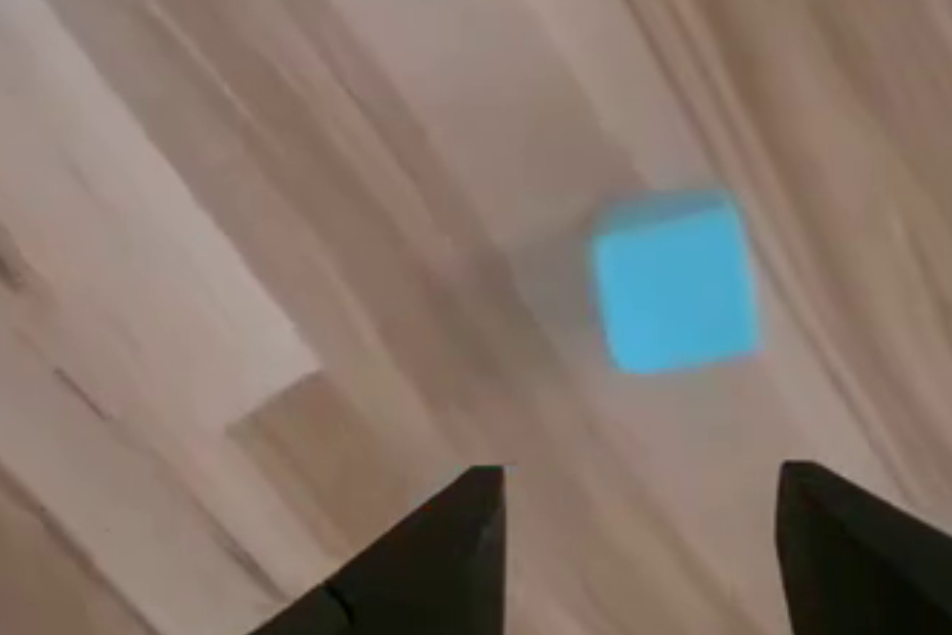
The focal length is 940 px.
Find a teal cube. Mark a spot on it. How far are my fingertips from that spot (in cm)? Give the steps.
Where the fingertips would meet: pixel (656, 501), depth ≈ 10.9 cm
Teal cube: pixel (668, 285), depth ≈ 18.4 cm
Ahead = object depth - fingertip depth = 18.4 - 10.9 = 7.5 cm
Right of the fingertips ≈ 1.0 cm
Down from the fingertips ≈ -3.0 cm
Total distance = √(ahead² + right² + down²) = √(7.5² + 1.0² + (-3.0)²) = 8.1 cm
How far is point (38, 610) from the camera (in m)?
0.25
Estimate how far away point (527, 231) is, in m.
0.21
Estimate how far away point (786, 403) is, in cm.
22.5
